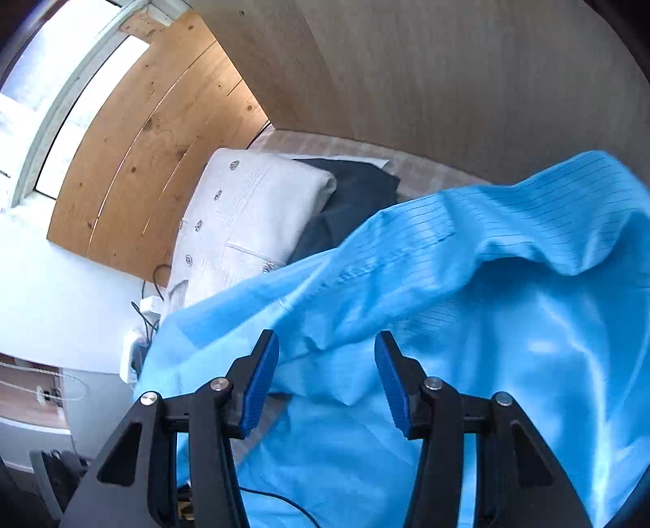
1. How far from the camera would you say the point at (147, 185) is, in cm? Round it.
Approximately 30 cm.
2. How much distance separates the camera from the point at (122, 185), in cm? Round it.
Close to 27 cm.
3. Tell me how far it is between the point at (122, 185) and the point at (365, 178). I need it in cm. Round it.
approx 35 cm
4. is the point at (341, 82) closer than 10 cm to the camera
no
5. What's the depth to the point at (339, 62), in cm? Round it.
Maybe 17 cm.
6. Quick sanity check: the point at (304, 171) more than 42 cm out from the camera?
no
